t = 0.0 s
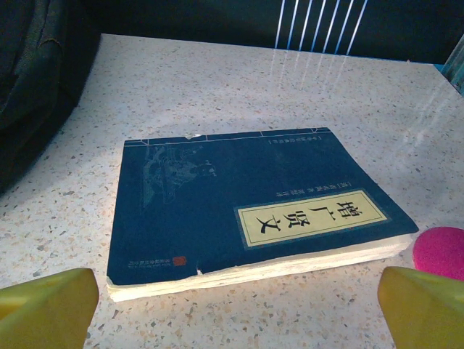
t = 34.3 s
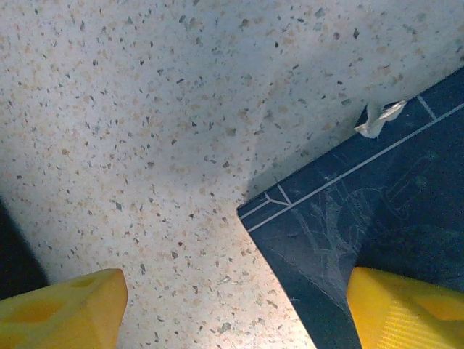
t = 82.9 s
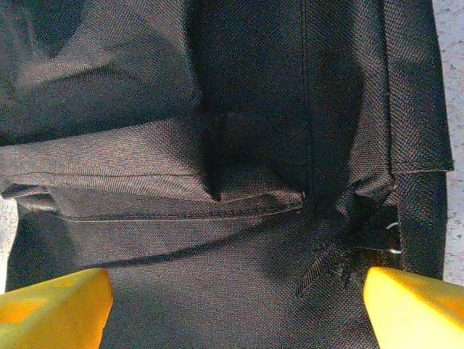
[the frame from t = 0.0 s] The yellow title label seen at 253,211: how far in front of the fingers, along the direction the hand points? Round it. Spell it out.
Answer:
four inches
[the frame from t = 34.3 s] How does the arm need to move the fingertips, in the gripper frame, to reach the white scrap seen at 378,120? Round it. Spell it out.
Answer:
two inches right, then two inches up, then one inch forward
